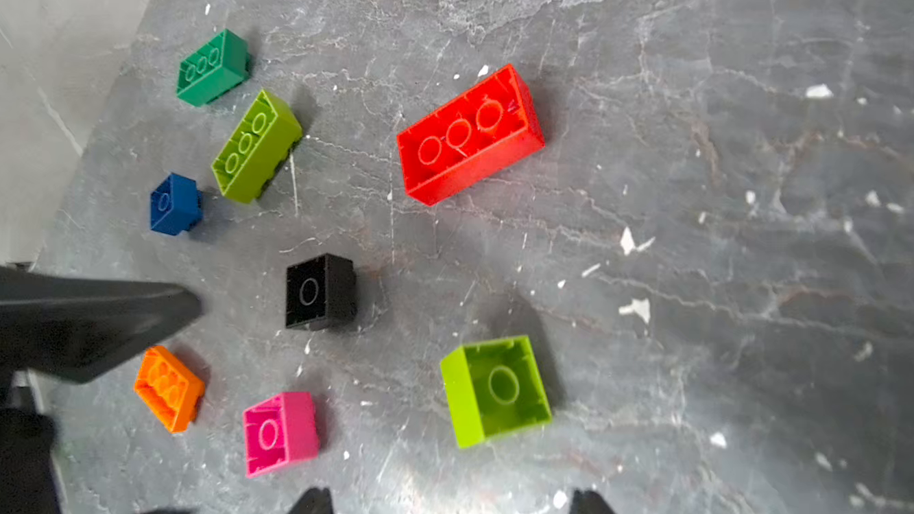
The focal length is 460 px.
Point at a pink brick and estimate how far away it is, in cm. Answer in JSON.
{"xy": [279, 431], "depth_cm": 23.1}
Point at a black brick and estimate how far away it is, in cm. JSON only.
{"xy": [319, 291], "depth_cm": 23.4}
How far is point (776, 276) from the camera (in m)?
0.15
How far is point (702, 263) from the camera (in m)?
0.16
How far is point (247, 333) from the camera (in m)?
0.29
